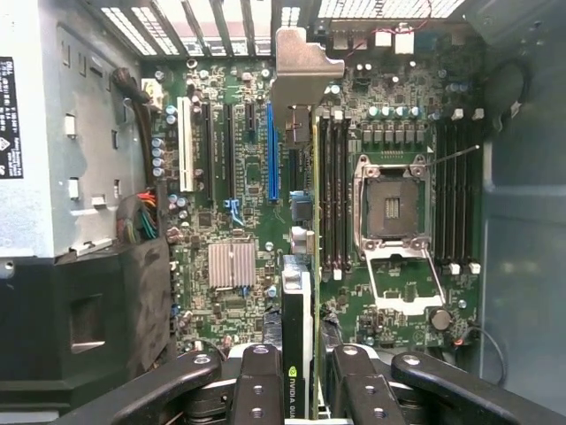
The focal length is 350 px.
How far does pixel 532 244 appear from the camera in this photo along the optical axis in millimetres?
279

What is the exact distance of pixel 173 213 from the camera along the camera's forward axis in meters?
0.332

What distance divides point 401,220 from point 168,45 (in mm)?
266

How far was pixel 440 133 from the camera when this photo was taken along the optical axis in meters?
0.337

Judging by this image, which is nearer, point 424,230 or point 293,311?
point 293,311

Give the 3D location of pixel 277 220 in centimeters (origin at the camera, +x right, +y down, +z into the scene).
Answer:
(-0.5, 0.4, 33.9)

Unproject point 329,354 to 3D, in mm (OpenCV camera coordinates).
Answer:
(15, 44, 112)

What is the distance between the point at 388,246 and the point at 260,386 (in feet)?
0.897

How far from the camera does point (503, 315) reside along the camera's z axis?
0.315 m

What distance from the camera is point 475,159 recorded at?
1.118ft

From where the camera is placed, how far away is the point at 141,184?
322mm

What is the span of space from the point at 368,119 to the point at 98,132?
0.234 meters

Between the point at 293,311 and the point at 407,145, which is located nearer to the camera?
the point at 293,311

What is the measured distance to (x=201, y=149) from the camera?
33.1 cm

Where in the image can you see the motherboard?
(398, 292)

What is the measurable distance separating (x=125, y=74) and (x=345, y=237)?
236 mm

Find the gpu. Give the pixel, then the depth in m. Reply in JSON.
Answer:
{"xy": [295, 354], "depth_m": 0.125}

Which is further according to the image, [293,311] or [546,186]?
[546,186]

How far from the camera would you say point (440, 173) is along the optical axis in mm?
339
